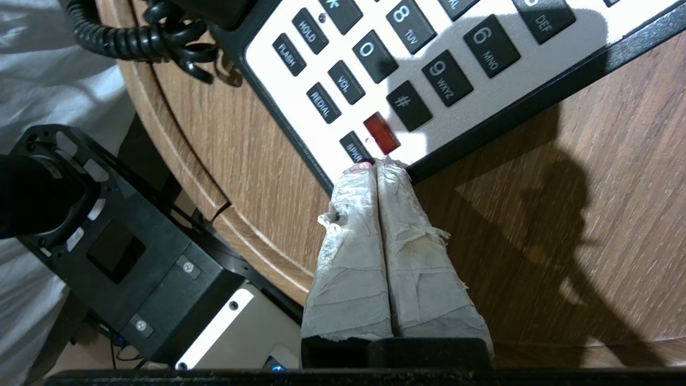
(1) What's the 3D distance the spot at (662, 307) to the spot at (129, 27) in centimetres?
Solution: ~30 cm.
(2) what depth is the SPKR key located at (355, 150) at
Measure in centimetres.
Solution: ~13 cm.
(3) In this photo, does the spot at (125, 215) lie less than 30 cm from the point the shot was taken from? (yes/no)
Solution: No.
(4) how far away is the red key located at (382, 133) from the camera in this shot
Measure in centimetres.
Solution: ~13 cm.
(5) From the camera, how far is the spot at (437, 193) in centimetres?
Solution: ~16 cm.
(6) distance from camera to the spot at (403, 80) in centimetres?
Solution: ~12 cm.
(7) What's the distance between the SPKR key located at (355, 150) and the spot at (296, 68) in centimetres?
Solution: ~4 cm.
